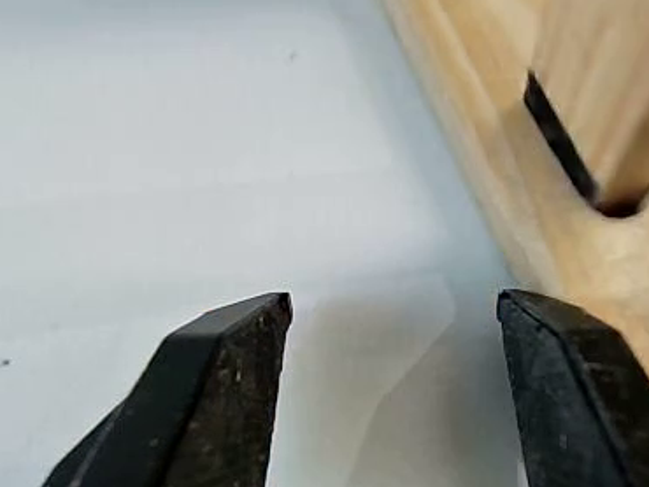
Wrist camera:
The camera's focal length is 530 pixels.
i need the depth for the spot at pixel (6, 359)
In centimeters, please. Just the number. 10.6
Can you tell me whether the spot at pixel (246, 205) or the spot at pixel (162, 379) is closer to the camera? spot at pixel (162, 379)
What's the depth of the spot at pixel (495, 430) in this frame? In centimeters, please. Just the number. 9.2
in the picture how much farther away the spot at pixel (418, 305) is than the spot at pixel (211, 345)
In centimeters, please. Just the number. 3.1
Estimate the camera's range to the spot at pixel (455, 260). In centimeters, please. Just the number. 10.3
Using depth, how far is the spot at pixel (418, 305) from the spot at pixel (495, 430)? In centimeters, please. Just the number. 2.7
